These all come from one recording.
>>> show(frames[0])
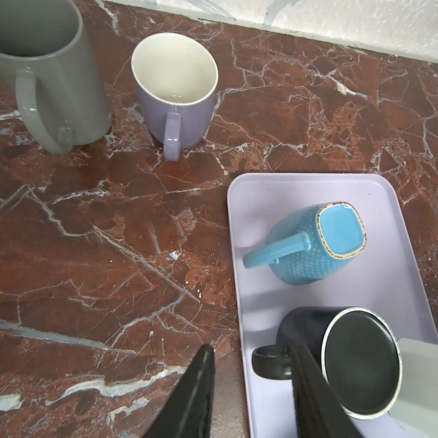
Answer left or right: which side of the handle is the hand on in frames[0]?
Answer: right
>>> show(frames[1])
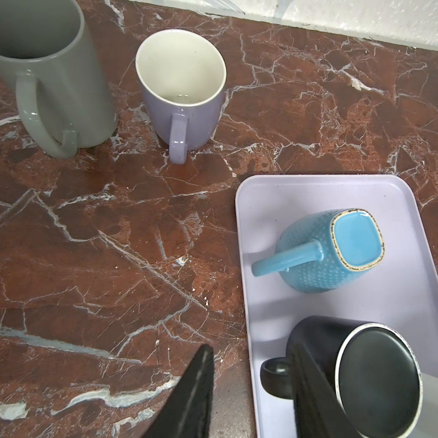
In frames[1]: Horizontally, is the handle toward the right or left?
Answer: right
